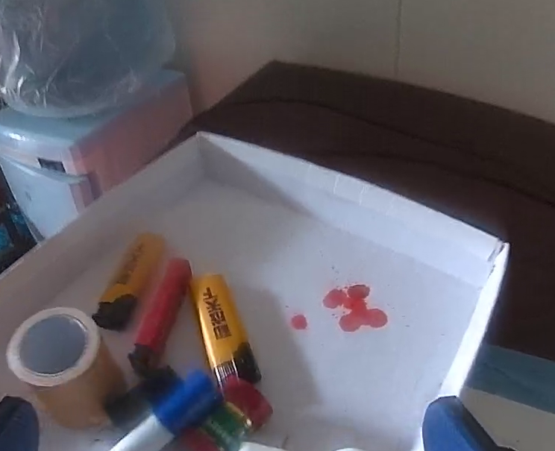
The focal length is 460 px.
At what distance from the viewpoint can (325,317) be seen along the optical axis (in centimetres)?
26.9

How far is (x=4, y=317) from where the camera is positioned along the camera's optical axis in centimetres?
25.2

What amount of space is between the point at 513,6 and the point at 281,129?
322mm

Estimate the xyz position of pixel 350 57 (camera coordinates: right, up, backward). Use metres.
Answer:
(0.102, 0.229, -0.591)

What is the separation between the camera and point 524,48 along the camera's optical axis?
47.0cm

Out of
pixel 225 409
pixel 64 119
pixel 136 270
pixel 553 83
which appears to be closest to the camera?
pixel 225 409

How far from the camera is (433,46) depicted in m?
0.529

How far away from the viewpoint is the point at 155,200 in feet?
1.127

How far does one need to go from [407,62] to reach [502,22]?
0.141 metres

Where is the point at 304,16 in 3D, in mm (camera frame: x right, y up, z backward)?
(42, 285, -582)

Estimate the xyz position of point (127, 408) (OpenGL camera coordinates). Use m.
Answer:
(-0.073, -0.090, -0.204)

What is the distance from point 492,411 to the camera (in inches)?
8.58

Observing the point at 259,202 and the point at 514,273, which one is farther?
the point at 259,202

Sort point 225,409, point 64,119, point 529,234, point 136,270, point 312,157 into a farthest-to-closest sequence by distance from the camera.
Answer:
point 64,119 → point 312,157 → point 529,234 → point 136,270 → point 225,409

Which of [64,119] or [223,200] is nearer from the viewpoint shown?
[223,200]

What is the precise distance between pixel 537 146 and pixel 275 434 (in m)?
0.399

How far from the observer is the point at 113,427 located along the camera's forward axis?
0.698ft

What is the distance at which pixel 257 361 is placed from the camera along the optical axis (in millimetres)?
248

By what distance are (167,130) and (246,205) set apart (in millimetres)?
392

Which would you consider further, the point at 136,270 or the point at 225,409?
the point at 136,270

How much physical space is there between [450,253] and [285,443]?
0.523 ft

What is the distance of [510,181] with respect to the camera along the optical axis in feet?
1.247

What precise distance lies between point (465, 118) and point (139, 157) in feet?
1.466
